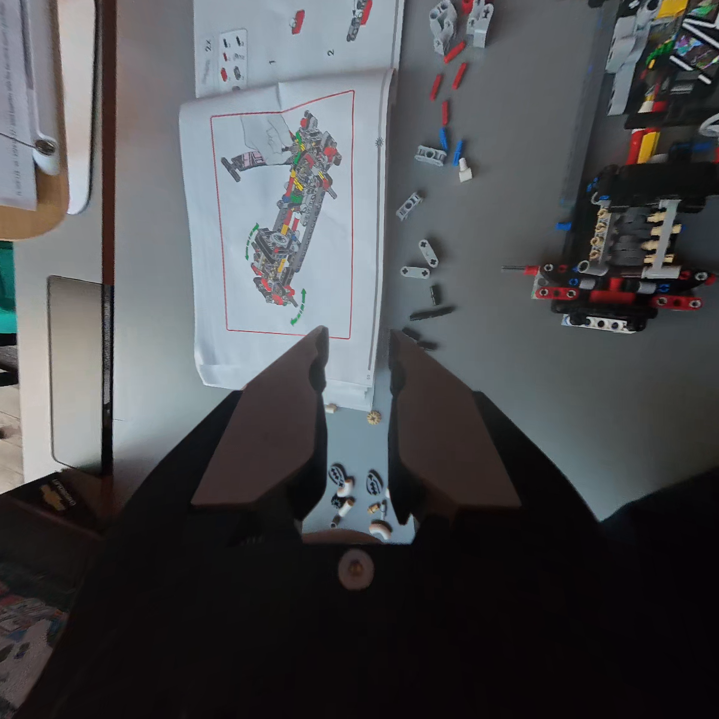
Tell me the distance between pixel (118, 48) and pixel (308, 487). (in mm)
Around 475 mm, point to point.

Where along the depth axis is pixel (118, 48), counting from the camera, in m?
Approximately 0.304 m.

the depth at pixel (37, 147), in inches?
That's 9.6 in.

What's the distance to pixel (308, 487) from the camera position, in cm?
Somewhere near 7.1 cm.

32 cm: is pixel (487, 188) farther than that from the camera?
no

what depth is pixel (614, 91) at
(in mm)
About 192 mm.

